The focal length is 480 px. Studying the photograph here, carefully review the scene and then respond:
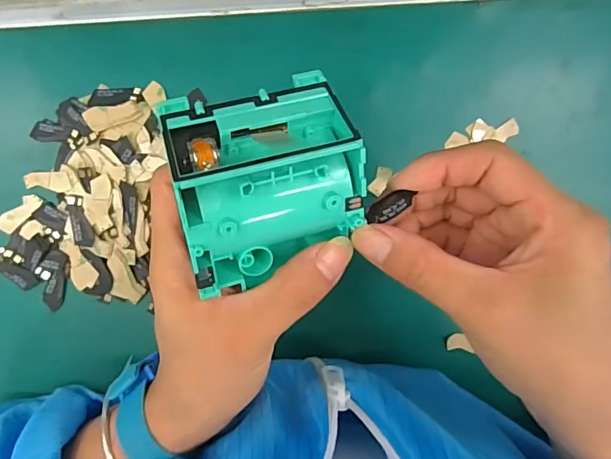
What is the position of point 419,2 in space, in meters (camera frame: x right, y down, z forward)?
(0.079, -0.161, 0.328)

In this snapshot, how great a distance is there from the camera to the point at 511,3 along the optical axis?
0.33 meters

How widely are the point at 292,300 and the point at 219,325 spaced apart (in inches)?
1.26

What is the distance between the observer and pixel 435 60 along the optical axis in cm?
32.2

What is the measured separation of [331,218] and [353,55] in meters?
0.17

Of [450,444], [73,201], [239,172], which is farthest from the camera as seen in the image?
[73,201]

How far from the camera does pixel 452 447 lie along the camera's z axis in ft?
0.77

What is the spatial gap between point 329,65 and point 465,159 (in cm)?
16.2

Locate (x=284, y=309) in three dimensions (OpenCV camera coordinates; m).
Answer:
(-0.010, 0.031, 0.197)

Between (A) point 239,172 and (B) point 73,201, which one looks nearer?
(A) point 239,172

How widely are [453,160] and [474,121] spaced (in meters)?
0.15

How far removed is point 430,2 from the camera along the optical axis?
1.080 feet

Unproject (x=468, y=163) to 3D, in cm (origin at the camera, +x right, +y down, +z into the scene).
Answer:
(6.4, -2.8, 19.6)

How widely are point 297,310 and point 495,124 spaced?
21.9cm

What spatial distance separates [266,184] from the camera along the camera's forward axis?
180 mm

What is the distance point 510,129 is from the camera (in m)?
0.34

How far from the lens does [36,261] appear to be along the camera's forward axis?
32.3 centimetres

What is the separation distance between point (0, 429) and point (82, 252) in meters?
0.11

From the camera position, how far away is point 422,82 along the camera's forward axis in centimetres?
32.3

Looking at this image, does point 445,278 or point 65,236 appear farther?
point 65,236

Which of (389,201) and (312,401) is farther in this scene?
(312,401)

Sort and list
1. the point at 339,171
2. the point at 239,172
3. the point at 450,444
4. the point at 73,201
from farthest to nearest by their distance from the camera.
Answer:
the point at 73,201
the point at 450,444
the point at 339,171
the point at 239,172

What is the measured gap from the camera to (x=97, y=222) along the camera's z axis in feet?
1.04
